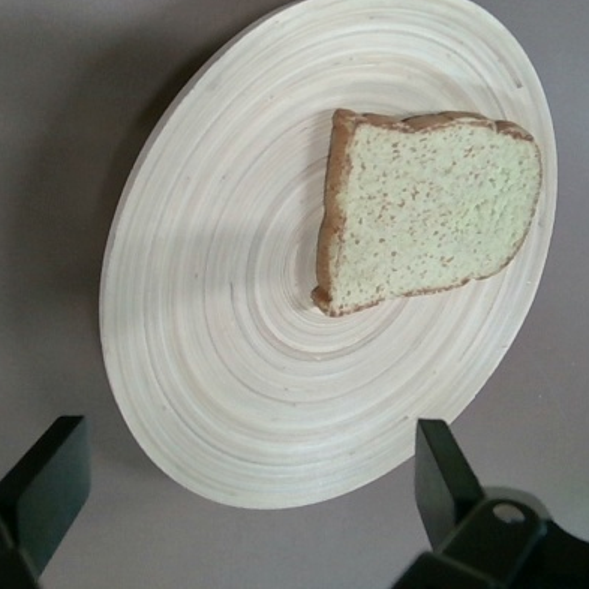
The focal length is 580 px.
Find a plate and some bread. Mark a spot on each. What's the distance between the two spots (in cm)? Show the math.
Plate: pixel (269, 402), depth ≈ 34.6 cm
Bread: pixel (430, 195), depth ≈ 33.6 cm
Offset in the image plane ≈ 15.4 cm
Depth offset = 34.6 − 33.6 = 1.0 cm
Distance = √(offset in the image plane² + depth offset²) = √(15.4² + 1.0²) = 15.4 cm
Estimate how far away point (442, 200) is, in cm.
34.1
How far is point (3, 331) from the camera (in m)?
0.27
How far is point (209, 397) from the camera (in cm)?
31.5
